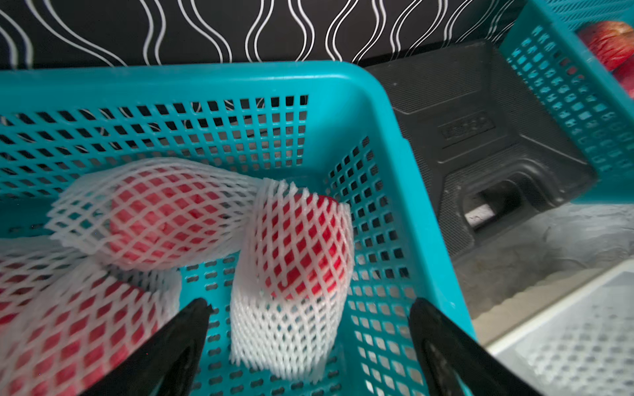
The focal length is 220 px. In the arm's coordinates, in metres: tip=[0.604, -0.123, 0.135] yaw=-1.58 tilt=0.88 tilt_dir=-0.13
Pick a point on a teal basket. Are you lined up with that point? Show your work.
Teal basket: at (300, 122)
Going straight down, the gripper lands at: (302, 305)
Error right in the picture ≈ -0.003 m
Error up in the picture ≈ 0.127 m
Picture right, in the arm's axes = (cos(yaw), sin(yaw)) = (cos(-1.58), sin(-1.58)) = (-0.009, -1.000)
Picture up, in the arm's axes = (-sin(yaw), cos(yaw)) = (1.000, -0.009)
Move = error right · picture right + error up · picture up = -0.003 · (-0.009, -1.000) + 0.127 · (1.000, -0.009) = (0.127, 0.002) m
New position = tip + move = (0.604, -0.123) + (0.127, 0.002) = (0.731, -0.121) m
Length of the move = √(0.127² + 0.002²) = 0.127 m
Lined up (within 0.02 m)? 0.127 ≥ 0.02, so no
